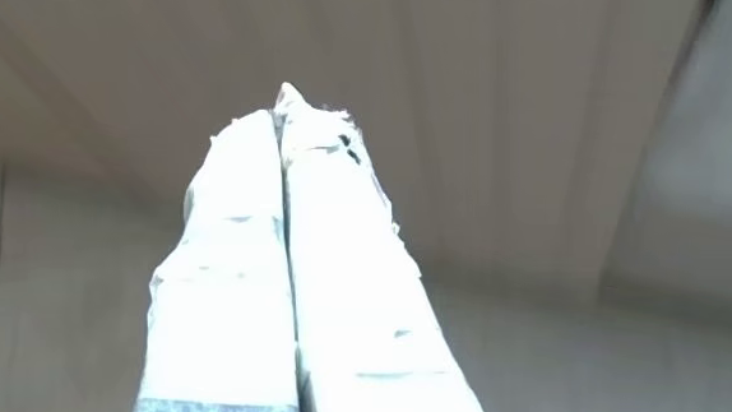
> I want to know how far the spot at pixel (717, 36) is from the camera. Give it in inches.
About 16.2in
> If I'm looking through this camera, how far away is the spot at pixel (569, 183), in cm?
About 54.2cm
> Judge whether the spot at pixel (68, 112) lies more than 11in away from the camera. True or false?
True
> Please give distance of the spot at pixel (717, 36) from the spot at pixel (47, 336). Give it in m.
About 0.683m
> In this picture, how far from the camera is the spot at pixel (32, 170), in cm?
About 84.3cm
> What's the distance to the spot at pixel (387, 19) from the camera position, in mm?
About 421mm
